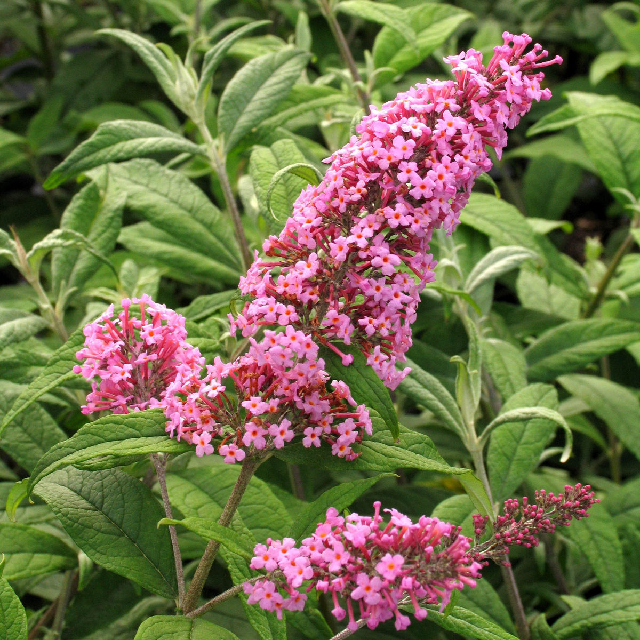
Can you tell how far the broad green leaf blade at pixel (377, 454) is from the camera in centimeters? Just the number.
28.7
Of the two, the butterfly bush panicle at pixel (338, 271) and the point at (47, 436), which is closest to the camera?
butterfly bush panicle at pixel (338, 271)
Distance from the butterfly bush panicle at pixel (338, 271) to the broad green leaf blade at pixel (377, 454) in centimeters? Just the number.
5.1
